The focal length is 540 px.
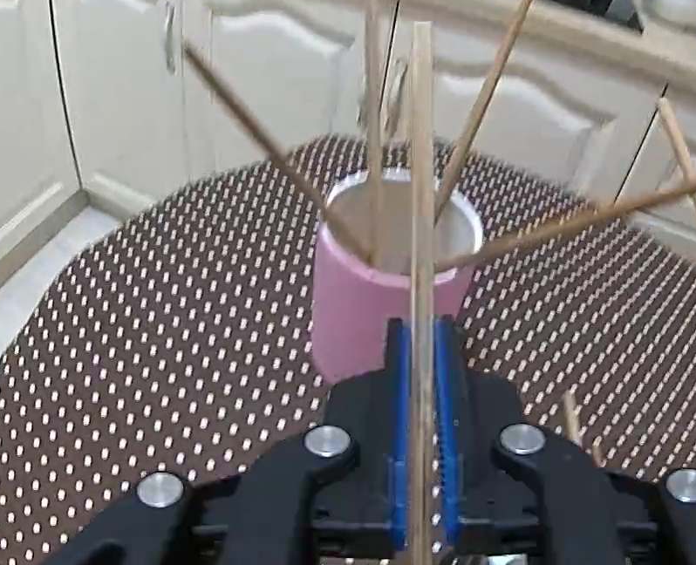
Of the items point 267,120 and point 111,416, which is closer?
point 111,416

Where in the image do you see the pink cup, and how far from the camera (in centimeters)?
(363,319), 25.9 centimeters

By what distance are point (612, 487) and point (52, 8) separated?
1281mm

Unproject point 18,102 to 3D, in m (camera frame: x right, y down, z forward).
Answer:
(-0.755, -0.364, 0.995)

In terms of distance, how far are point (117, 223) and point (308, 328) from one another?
117.7cm

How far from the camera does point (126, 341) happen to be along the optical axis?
1.052 feet

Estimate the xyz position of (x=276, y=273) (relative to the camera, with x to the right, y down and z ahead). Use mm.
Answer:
(-50, -6, 374)

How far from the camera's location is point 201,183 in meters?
0.43

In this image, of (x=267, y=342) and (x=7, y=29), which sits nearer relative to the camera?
(x=267, y=342)

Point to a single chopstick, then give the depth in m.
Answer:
[419, 158], 0.129 m

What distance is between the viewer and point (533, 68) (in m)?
0.67

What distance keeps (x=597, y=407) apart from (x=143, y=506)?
0.31 meters

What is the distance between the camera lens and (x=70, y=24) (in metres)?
0.96

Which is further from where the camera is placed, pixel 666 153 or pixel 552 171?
pixel 552 171

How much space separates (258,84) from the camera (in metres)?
0.88

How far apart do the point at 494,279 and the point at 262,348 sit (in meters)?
0.17

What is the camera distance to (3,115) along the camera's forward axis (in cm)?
96.6

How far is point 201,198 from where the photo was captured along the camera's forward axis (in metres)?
0.42

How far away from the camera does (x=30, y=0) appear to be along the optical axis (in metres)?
0.89
